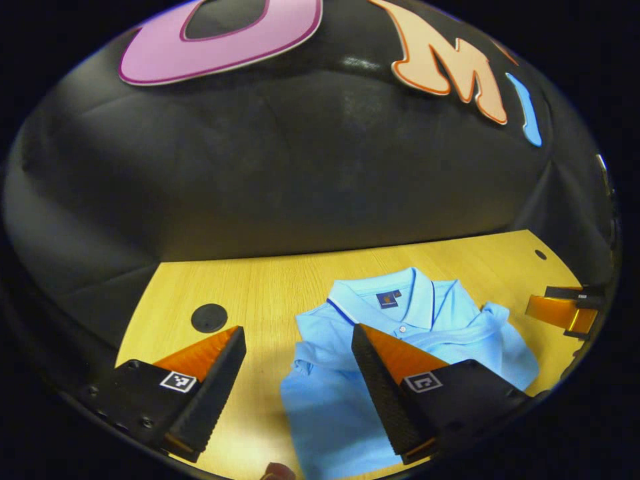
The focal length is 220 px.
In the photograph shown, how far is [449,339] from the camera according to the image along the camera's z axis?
217 millimetres

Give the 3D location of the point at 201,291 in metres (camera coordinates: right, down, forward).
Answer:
(-0.178, 0.088, 0.276)

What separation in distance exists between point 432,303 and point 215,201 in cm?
35.3

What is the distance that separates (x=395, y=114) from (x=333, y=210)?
18.5 centimetres

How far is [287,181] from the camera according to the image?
10.45 inches

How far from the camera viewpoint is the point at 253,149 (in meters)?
0.226

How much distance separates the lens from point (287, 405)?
15.8 centimetres

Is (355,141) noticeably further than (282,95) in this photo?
Yes

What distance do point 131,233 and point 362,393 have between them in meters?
0.407

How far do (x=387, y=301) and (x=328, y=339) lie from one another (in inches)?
4.39

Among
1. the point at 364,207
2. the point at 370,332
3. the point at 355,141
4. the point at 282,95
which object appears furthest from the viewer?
the point at 364,207

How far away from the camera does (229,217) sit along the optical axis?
28.0 centimetres

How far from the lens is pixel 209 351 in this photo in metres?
0.096

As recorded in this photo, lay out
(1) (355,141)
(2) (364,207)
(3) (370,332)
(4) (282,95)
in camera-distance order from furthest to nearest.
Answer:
(2) (364,207) → (1) (355,141) → (4) (282,95) → (3) (370,332)

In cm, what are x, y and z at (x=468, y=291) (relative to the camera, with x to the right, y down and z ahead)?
(26.3, 9.8, 29.9)

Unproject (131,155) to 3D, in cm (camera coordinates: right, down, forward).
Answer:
(-23.9, -13.0, 17.3)

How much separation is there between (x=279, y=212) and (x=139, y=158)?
0.220 meters

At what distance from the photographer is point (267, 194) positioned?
272 mm

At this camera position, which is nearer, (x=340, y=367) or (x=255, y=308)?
(x=340, y=367)

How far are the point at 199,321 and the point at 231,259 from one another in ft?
0.442

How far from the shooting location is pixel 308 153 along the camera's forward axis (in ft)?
0.806

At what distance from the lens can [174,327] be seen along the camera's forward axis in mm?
216
